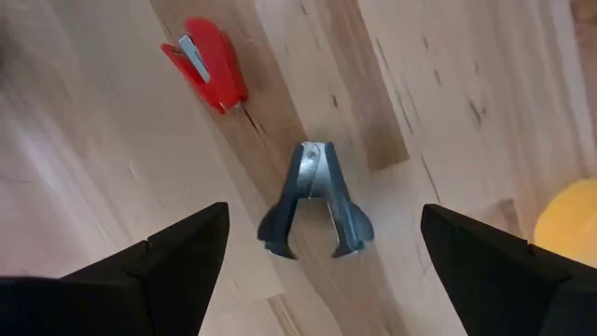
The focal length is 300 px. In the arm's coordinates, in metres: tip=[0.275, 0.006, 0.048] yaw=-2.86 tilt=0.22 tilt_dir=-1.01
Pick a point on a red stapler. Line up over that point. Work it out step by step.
Red stapler: at (207, 61)
Going straight down, the gripper lands at: (327, 202)
Gap right in the image ≈ -0.052 m
Gap up in the image ≈ 0.064 m
Image right, in the arm's axes = (cos(yaw), sin(yaw)) = (cos(-2.86), sin(-2.86)) = (-0.961, -0.278)
Image up, in the arm's axes = (-sin(yaw), cos(yaw)) = (0.278, -0.961)
Move = gap right × image right + gap up × image up = -0.052 × (-0.961, -0.278) + 0.064 × (0.278, -0.961) = (0.068, -0.047) m
Target = tip + move = (0.275, 0.006) + (0.068, -0.047) = (0.343, -0.041) m
Length of the move = √(0.068² + (-0.047)²) = 0.083 m
Lined up already (within 0.02 m)? 0.083 ≥ 0.02, so no
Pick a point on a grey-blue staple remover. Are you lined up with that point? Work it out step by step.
Grey-blue staple remover: at (311, 172)
Going straight down, the gripper lands at: (327, 202)
Gap right in the image ≈ -0.008 m
Gap up in the image ≈ 0.014 m
Image right, in the arm's axes = (cos(yaw), sin(yaw)) = (cos(-2.86), sin(-2.86)) = (-0.961, -0.278)
Image up, in the arm's axes = (-sin(yaw), cos(yaw)) = (0.278, -0.961)
Move = gap right × image right + gap up × image up = -0.008 × (-0.961, -0.278) + 0.014 × (0.278, -0.961) = (0.012, -0.011) m
Target = tip + move = (0.275, 0.006) + (0.012, -0.011) = (0.287, -0.005) m
Length of the move = √(0.012² + (-0.011)²) = 0.016 m
Lined up (within 0.02 m)? 0.016 < 0.02, so yes
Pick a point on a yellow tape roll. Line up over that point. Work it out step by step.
Yellow tape roll: at (569, 219)
Going straight down, the gripper lands at: (327, 202)
Gap right in the image ≈ 0.119 m
Gap up in the image ≈ -0.010 m
Image right, in the arm's axes = (cos(yaw), sin(yaw)) = (cos(-2.86), sin(-2.86)) = (-0.961, -0.278)
Image up, in the arm's axes = (-sin(yaw), cos(yaw)) = (0.278, -0.961)
Move = gap right × image right + gap up × image up = 0.119 × (-0.961, -0.278) + (-0.010) × (0.278, -0.961) = (-0.117, -0.023) m
Target = tip + move = (0.275, 0.006) + (-0.117, -0.023) = (0.158, -0.017) m
Length of the move = √((-0.117)² + (-0.023)²) = 0.119 m
Lined up already (within 0.02 m)? 0.119 ≥ 0.02, so no
